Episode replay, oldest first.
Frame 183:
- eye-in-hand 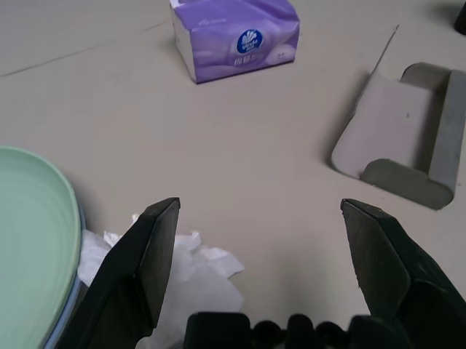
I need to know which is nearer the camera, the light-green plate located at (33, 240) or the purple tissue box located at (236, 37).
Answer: the light-green plate
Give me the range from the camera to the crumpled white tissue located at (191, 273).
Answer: 0.178 meters
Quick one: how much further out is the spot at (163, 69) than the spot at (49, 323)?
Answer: 0.187 meters
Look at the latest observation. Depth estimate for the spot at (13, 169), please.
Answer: 0.197 meters
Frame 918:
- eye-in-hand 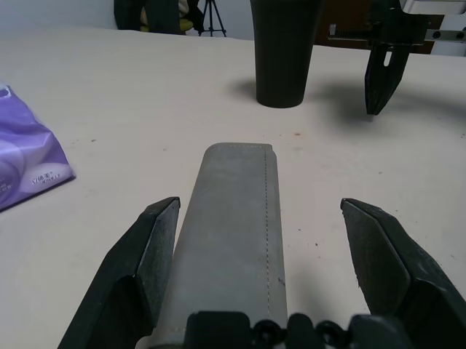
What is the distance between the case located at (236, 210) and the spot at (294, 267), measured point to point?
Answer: 0.047 meters
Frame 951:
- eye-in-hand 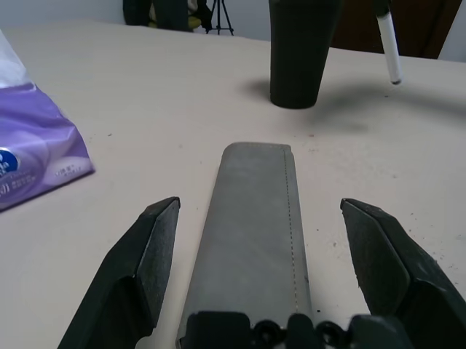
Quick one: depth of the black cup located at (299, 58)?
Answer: 0.311 meters
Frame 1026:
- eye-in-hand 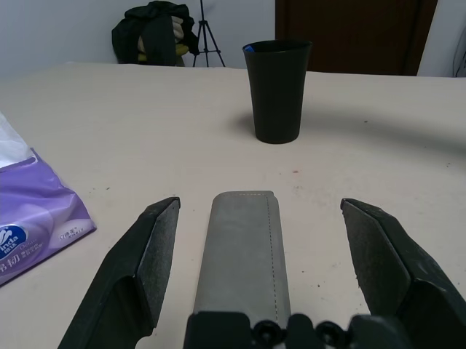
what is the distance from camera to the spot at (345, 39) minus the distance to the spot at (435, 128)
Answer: 1.562 meters
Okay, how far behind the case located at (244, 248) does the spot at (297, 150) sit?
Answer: 0.156 meters
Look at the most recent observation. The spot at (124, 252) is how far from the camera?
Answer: 0.083 meters
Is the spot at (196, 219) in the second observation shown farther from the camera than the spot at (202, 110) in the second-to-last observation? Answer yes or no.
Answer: no
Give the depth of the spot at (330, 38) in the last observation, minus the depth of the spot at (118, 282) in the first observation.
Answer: 1.888 meters
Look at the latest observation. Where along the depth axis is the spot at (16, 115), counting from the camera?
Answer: 0.562 meters
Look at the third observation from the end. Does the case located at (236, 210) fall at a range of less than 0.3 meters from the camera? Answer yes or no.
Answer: yes
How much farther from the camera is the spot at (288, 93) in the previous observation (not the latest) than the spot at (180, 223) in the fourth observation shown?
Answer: 0.077 meters
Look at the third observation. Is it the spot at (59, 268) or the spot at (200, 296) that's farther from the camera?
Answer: the spot at (59, 268)
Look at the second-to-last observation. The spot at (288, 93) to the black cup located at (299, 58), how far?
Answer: 0.042 meters
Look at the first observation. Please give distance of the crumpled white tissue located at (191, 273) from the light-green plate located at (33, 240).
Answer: 0.103 meters
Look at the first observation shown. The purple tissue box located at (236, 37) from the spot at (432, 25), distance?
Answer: 0.287 meters
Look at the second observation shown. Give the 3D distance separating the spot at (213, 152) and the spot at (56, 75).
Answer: 0.425 meters
